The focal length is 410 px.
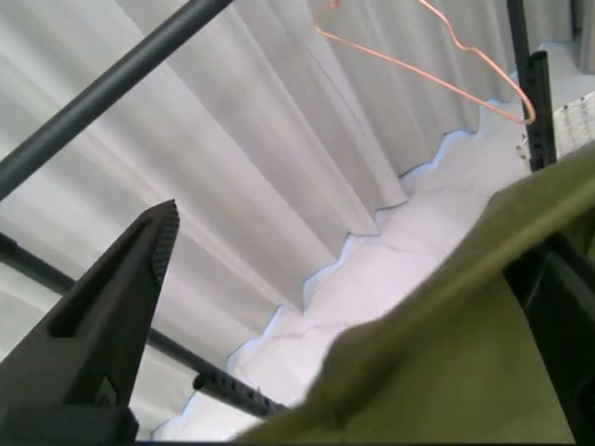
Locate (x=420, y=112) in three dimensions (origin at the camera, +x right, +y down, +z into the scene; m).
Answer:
(0.459, -0.412, 1.475)

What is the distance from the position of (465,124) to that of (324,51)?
77.5 centimetres

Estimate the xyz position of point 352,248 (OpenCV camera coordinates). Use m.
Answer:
(0.219, 0.099, 1.567)

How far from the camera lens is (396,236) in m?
1.505

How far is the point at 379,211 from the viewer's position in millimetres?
1596

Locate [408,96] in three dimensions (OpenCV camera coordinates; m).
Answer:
(0.393, -0.449, 1.403)

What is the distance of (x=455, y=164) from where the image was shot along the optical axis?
157.5cm

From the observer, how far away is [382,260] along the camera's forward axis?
4.816 ft

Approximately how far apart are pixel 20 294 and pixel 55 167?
315mm

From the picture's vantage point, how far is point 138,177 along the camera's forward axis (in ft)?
3.360

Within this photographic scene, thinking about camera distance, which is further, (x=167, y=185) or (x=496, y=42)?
(x=496, y=42)

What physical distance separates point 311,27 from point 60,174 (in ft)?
2.439

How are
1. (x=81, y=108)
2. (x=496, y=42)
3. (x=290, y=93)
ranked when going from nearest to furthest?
1. (x=81, y=108)
2. (x=290, y=93)
3. (x=496, y=42)

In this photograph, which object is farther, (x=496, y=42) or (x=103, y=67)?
(x=496, y=42)

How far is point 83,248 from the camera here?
1.028 meters

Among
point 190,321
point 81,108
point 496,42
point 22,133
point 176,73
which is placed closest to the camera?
point 81,108

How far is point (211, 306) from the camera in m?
1.329

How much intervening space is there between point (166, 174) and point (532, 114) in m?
0.845

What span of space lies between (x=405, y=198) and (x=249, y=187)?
0.644 meters

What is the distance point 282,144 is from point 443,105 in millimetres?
720

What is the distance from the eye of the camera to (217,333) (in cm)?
138.5

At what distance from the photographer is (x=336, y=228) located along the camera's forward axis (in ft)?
4.936

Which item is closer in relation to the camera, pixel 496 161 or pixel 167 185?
pixel 167 185
